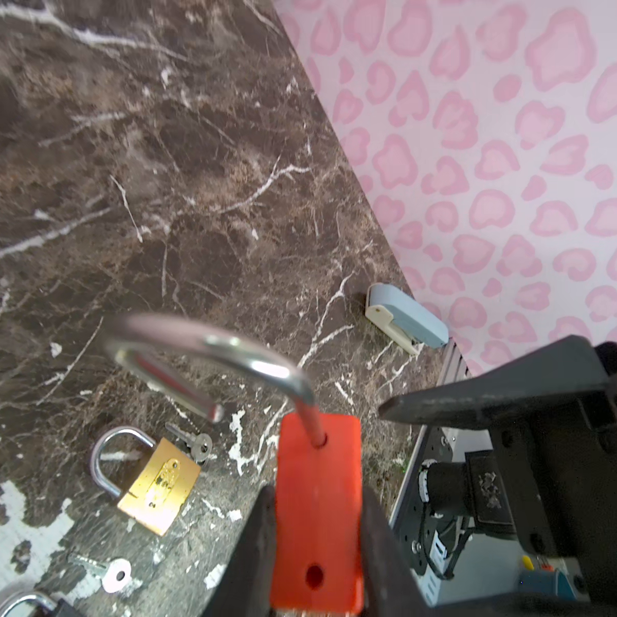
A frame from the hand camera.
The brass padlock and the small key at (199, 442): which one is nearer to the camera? The brass padlock.
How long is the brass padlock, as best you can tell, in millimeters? 71 mm.
